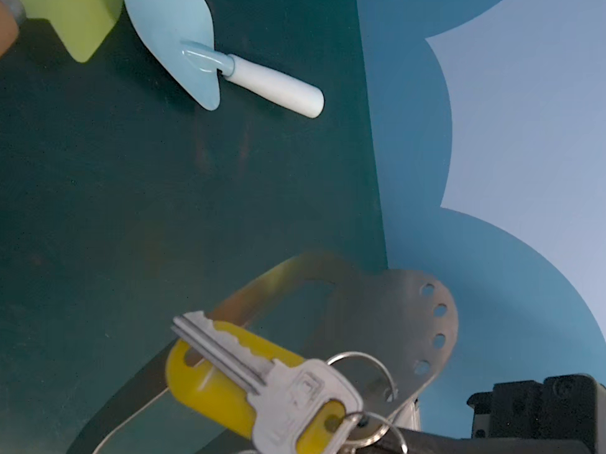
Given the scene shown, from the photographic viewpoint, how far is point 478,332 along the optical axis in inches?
24.29

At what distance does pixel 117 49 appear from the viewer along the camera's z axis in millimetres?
287

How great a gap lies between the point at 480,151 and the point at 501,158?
0.103 feet

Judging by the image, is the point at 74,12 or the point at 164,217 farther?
the point at 164,217

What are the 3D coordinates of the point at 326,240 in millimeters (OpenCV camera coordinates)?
(29, 19, 472)

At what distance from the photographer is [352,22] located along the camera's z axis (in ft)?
1.863

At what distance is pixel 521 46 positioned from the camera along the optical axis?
54.4 centimetres

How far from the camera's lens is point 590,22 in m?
0.502

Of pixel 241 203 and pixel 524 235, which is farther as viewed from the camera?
pixel 524 235

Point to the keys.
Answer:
[284, 400]

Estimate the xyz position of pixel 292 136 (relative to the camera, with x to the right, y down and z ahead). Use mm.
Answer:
(-6, -75, 431)

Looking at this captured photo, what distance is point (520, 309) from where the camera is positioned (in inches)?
22.82

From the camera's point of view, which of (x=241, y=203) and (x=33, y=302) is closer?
(x=33, y=302)

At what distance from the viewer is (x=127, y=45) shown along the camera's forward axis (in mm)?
294

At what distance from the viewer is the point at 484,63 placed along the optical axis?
56.9 cm

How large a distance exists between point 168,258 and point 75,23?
122mm

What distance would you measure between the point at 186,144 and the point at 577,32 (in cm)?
48.5

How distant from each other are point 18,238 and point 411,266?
1.745 feet
